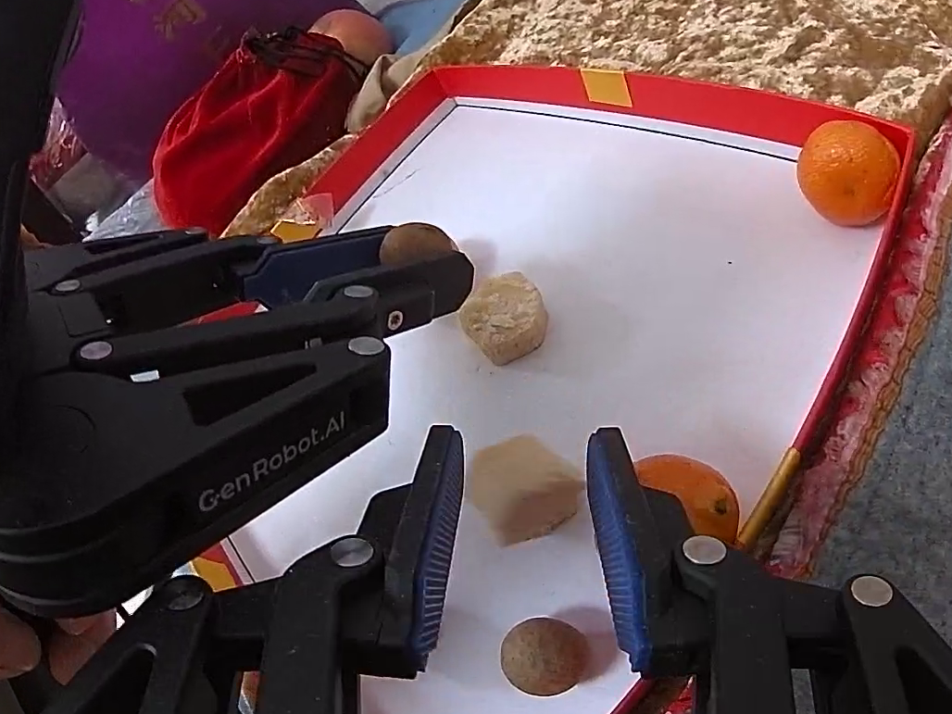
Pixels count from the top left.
Name the wider object in real life: the brown round fruit at (546, 657) or the pale chunk at (505, 318).
A) the brown round fruit
B) the pale chunk
Answer:
B) the pale chunk
Does the pale chunk at (505, 318) have to move farther from or closer to the camera to get to the brown round fruit at (546, 657)?
A) farther
B) closer
Answer:
B) closer
Which way must the pale chunk at (505, 318) move to reach the red pouch at (273, 105), left or right?
A) right
B) left
Answer:
B) left
